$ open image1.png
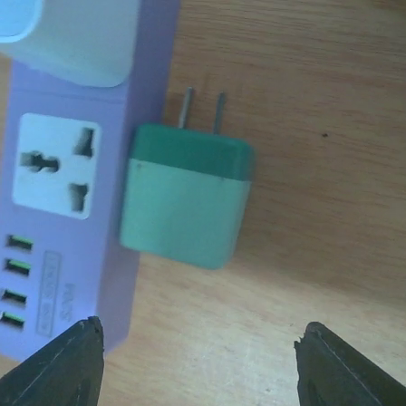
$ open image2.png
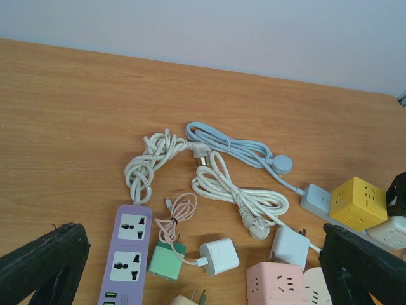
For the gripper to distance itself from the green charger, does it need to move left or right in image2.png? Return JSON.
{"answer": "right"}

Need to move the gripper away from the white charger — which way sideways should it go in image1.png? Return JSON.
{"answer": "right"}

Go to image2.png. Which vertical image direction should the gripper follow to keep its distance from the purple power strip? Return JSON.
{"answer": "up"}

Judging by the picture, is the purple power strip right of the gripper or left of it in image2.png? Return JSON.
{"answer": "left"}

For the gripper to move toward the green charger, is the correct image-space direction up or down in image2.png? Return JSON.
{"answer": "down"}

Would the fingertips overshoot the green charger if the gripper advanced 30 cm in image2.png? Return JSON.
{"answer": true}

